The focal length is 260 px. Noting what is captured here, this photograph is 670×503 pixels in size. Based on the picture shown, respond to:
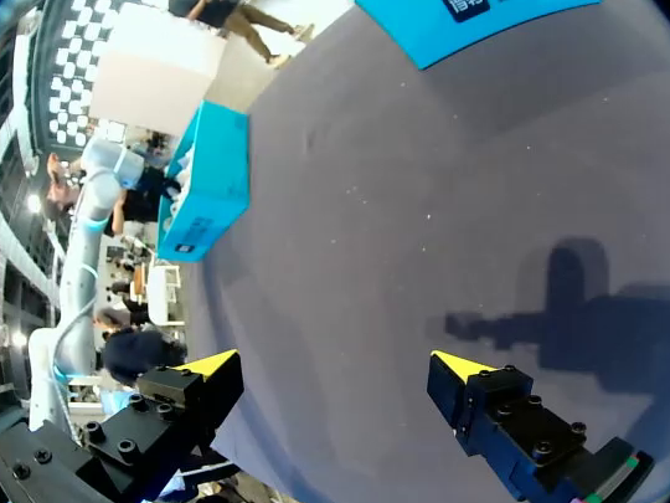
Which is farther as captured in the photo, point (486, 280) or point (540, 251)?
point (486, 280)

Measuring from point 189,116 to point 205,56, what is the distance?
145.3 centimetres

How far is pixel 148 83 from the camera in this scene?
3.56 m

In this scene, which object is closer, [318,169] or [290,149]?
[318,169]

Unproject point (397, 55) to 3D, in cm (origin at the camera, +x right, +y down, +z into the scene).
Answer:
(9.3, -29.6, 30.3)

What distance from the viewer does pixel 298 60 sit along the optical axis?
49.4 centimetres

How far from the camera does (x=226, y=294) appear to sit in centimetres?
57.1

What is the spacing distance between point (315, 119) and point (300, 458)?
1.963 feet

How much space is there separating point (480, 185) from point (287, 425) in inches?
18.43

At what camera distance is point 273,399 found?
16.39 inches

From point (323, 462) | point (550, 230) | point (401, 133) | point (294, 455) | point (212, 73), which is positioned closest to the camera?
point (550, 230)

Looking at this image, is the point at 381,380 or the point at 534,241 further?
the point at 381,380

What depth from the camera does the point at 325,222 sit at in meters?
0.37

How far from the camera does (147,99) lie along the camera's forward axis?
3829 millimetres

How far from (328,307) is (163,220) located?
0.67m

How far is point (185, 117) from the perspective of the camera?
459.0 centimetres

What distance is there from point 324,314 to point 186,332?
0.73 m

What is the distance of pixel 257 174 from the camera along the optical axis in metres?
0.53

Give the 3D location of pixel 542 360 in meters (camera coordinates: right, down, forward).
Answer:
(0.186, 0.096, 0.163)

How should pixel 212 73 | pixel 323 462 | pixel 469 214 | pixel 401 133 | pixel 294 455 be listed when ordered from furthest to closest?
pixel 212 73 > pixel 294 455 > pixel 323 462 > pixel 401 133 > pixel 469 214

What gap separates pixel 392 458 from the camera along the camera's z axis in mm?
245

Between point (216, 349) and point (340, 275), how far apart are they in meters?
0.47

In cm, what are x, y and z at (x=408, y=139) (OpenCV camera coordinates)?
(8.8, -13.5, 28.5)
